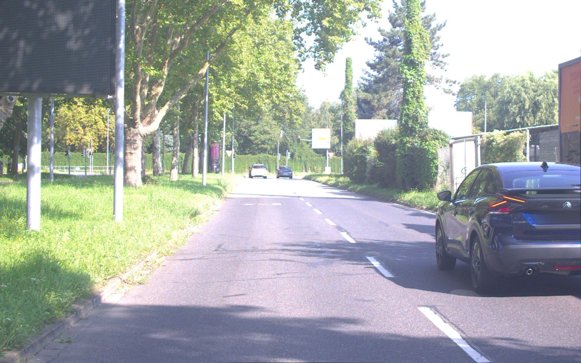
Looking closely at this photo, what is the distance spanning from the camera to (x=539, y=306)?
35.2 ft

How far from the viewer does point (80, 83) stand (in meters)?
16.1

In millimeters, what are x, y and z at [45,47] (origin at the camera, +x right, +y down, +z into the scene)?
(-3752, -2005, 15982)

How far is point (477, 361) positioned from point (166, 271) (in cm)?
708

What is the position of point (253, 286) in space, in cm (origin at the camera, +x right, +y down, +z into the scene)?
(-42, 130, 1252)

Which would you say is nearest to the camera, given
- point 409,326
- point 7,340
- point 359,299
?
point 7,340

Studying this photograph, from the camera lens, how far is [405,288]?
1221cm

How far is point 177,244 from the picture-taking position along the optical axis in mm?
18384

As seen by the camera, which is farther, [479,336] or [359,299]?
[359,299]

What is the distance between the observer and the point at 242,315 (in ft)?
33.0

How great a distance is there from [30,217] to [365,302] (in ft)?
27.4

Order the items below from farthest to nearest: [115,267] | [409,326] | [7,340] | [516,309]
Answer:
[115,267] > [516,309] > [409,326] > [7,340]

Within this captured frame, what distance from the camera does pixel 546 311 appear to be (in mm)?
10515

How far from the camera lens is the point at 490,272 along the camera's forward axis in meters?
11.7

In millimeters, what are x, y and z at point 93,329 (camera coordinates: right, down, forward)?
(-1762, 1362, 9354)

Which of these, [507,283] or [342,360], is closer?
[342,360]

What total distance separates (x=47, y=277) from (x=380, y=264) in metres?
6.17

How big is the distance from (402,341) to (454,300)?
277 cm

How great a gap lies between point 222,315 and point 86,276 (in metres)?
1.71

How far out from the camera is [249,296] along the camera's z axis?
11618 mm

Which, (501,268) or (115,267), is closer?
(501,268)

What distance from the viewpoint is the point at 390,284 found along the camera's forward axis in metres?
12.6

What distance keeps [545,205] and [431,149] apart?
3140 centimetres
